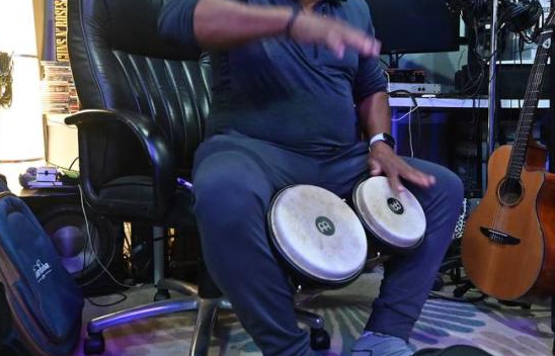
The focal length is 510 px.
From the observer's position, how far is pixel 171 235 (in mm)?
2381

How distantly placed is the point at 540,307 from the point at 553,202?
0.52 metres

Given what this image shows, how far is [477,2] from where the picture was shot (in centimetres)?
230

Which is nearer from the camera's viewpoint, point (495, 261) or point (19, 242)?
point (19, 242)

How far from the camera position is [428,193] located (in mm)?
1419

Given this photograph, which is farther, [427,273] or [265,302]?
[427,273]

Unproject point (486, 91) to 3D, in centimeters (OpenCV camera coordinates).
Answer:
(111, -46, 264)

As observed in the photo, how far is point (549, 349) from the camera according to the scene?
5.52 ft

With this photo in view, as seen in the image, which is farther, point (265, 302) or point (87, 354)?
point (87, 354)

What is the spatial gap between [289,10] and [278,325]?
2.29ft

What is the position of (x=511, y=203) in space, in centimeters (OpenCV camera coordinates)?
(86, 9, 186)

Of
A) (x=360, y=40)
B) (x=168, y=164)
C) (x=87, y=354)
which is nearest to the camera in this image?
(x=360, y=40)

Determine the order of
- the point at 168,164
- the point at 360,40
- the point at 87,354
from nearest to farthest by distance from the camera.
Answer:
the point at 360,40 < the point at 168,164 < the point at 87,354

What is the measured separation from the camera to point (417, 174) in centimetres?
141

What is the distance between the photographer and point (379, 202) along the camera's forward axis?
1.28 m

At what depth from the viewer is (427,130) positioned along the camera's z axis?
3521mm

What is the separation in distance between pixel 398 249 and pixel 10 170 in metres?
2.34

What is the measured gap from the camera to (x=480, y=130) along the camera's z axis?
9.09 feet

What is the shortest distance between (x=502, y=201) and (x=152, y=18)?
4.70 ft

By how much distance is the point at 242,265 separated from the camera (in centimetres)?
114

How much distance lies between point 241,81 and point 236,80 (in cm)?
2

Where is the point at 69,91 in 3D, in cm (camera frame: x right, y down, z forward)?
(-120, -51, 296)

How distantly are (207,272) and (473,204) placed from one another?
1739 mm
